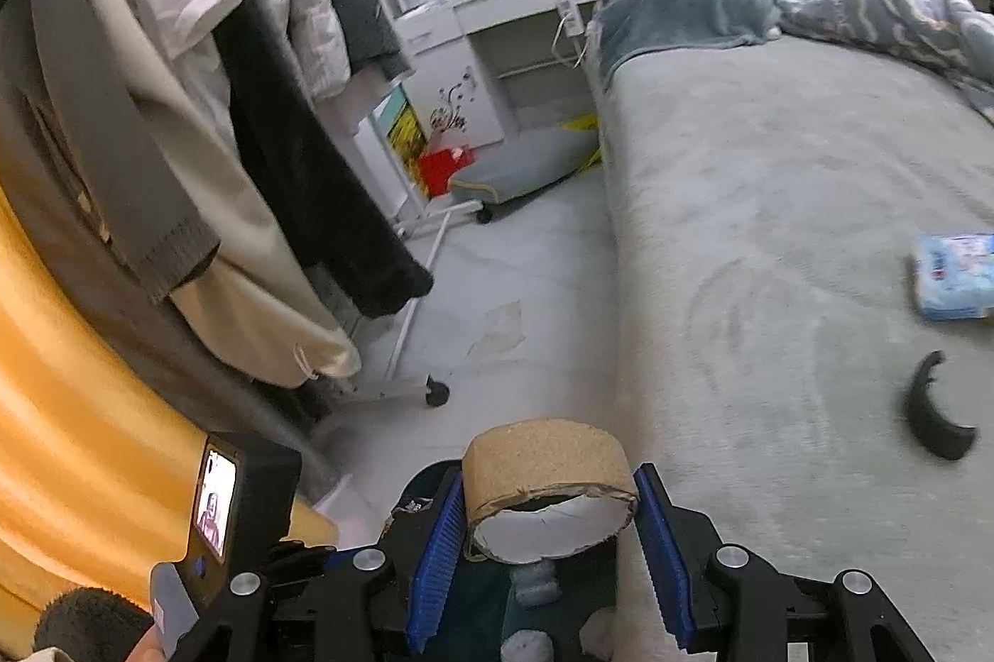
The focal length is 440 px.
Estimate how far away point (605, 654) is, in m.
0.456
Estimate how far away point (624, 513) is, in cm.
11.5
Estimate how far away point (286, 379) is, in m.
0.560
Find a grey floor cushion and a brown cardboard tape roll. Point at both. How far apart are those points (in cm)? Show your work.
Grey floor cushion: pixel (537, 160), depth ≈ 123.4 cm
Brown cardboard tape roll: pixel (549, 486), depth ≈ 9.2 cm
Gap across the image ≈ 64.2 cm
Depth gap = 123.4 − 9.2 = 114.2 cm
Total distance = √(gap across the image² + depth gap²) = √(64.2² + 114.2²) = 131.0 cm
